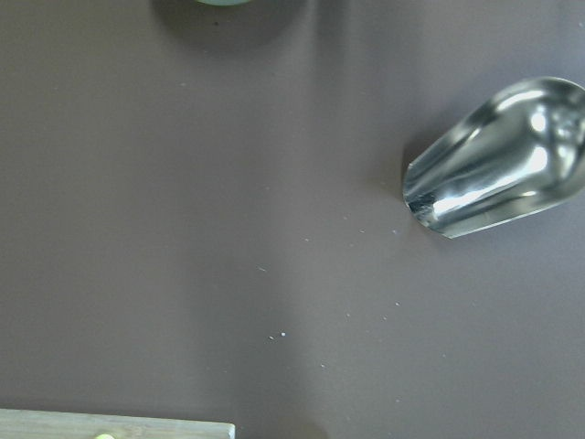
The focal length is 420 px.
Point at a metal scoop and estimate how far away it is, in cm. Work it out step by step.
Location: (498, 175)
Endpoints: (481, 105), (517, 217)
Apparent span = √((517 - 481)² + (217 - 105)²) = 118 px
Real span ≈ 9.5 cm
Depth = focal length × real span / apparent span = 420 × 9.5 / 118 = 33.8 cm
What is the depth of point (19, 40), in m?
0.371
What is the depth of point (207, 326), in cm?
37.8
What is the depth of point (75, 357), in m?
0.386
